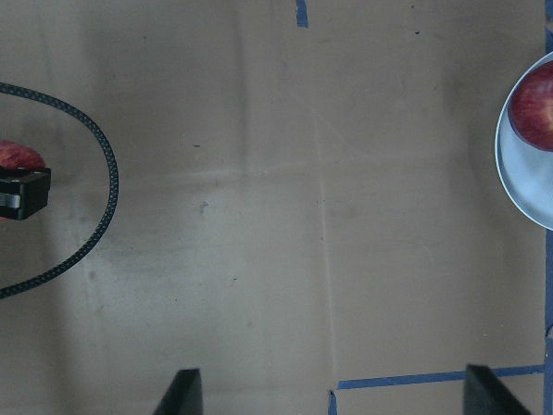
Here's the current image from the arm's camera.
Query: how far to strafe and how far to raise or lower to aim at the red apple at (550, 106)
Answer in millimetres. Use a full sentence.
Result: The planar move that aligns the end effector with the red apple at (550, 106) is 197 millimetres to the right and 132 millimetres up.
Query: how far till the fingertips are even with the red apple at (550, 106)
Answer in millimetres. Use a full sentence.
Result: Depth-wise, along the approach, the red apple at (550, 106) lies in front of the fingers by 213 millimetres.
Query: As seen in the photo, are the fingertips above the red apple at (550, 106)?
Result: No.
